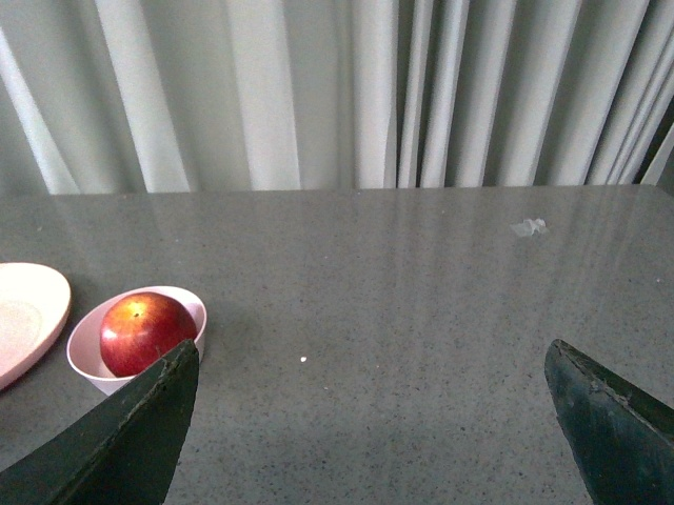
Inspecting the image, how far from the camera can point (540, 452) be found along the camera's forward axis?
1.070 ft

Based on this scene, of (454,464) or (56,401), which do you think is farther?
(56,401)

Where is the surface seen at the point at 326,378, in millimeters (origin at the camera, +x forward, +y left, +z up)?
(390, 10, -112)

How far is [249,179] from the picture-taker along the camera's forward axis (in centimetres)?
74.9

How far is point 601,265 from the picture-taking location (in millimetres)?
546

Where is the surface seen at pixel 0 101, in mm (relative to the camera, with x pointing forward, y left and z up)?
(660, 535, 248)

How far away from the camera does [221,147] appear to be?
724mm

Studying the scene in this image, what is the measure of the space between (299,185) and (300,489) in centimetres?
52.6

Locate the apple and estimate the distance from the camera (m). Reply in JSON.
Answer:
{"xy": [145, 331], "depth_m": 0.339}

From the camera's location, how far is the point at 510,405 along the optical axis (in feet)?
1.192

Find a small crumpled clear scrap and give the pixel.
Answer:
(529,225)

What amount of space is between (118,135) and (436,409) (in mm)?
678

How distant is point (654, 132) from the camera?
66.6 centimetres

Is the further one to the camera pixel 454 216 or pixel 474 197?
pixel 474 197

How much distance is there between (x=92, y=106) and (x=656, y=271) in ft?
2.833

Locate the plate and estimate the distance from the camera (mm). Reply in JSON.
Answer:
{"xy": [26, 309], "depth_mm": 470}

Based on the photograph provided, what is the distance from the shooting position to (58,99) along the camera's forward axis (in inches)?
25.55

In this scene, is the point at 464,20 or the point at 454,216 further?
the point at 454,216

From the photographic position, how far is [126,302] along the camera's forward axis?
352 mm

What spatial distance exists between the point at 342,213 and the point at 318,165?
0.339 ft

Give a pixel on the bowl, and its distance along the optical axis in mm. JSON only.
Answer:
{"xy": [87, 352], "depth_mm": 386}
